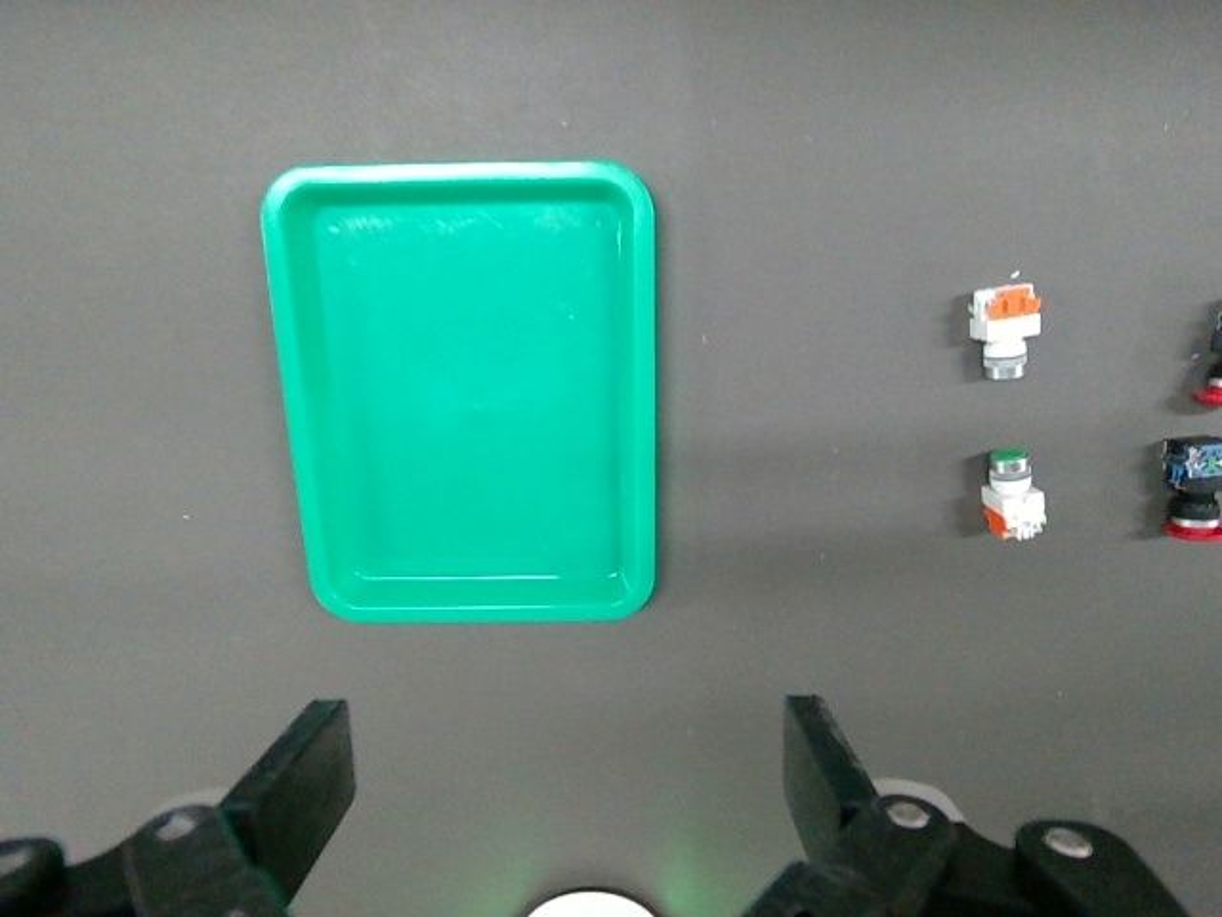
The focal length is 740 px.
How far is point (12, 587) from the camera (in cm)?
59.6
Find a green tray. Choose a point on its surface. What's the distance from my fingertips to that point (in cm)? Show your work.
Where the fingertips would meet: pixel (570, 746), depth: about 16.4 cm
Green tray: pixel (478, 384), depth: about 54.9 cm
Forward = object depth - fingertip depth = 54.9 - 16.4 = 38.5 cm
Right of the fingertips: about -9.2 cm
Down from the fingertips: about -12.3 cm
Straight-line distance = sqrt(forward^2 + right^2 + down^2) = sqrt(38.5^2 + (-9.2)^2 + (-12.3)^2) = 41.5 cm
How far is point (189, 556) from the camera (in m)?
0.588
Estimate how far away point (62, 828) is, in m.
0.663
